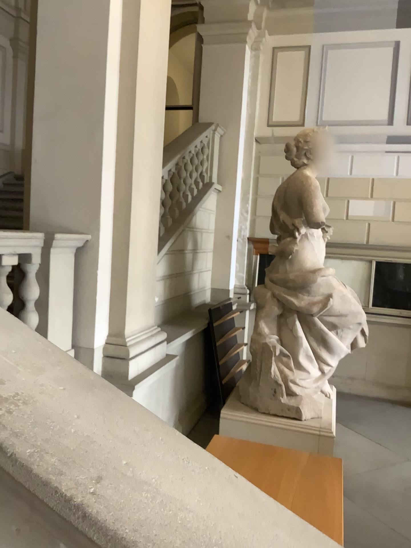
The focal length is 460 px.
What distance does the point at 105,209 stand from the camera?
10.8 feet

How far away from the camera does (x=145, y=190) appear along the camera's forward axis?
11.8ft

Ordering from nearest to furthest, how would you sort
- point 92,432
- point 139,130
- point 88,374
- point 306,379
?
point 92,432, point 88,374, point 139,130, point 306,379

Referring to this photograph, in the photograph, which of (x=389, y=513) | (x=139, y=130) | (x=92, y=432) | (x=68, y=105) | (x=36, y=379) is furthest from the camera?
(x=389, y=513)

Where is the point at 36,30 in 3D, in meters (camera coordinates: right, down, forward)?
(-1.17, -1.66, 3.21)

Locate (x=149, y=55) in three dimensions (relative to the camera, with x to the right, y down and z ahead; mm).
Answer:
(-401, -1551, 3357)

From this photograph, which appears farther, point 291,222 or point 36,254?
point 291,222

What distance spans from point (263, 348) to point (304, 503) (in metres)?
2.69

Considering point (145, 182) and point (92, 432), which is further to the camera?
point (145, 182)

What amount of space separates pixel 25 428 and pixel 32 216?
2.92 m

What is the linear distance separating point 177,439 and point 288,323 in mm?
4228

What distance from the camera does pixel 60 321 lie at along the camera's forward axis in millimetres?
3059

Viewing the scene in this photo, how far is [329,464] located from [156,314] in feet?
6.38

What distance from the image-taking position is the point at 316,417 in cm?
484

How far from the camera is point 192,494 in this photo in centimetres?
68

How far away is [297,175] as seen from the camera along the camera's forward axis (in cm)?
496

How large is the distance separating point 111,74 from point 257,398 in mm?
3423

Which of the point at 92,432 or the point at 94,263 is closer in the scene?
the point at 92,432

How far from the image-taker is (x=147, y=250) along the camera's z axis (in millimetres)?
3729

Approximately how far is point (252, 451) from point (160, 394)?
1.23 m

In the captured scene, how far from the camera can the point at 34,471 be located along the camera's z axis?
0.58m

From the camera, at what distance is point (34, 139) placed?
10.8 ft

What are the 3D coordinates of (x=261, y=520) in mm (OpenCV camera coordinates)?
(86, 384, 699)
